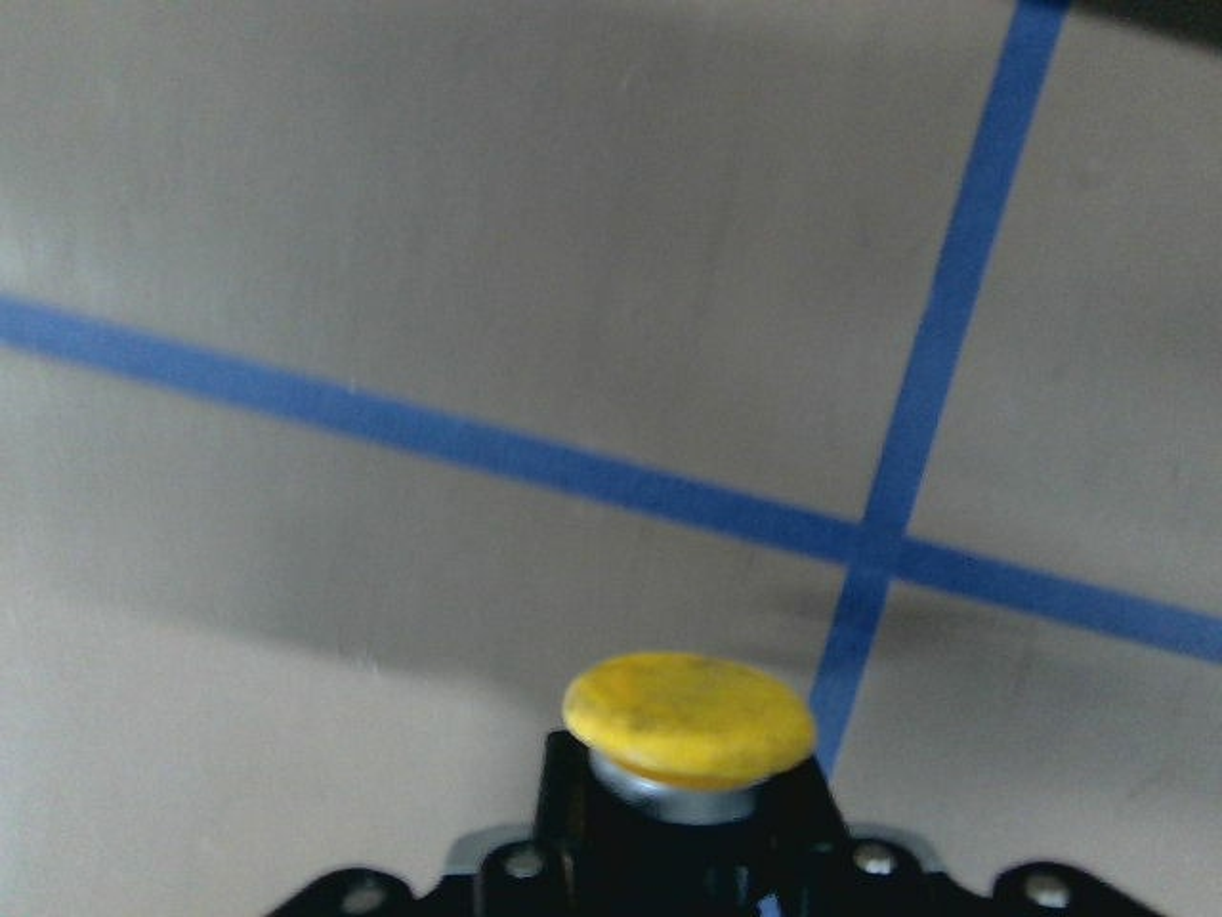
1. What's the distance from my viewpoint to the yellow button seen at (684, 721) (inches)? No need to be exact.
Approximately 5 in.
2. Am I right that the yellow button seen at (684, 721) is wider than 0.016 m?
Yes.
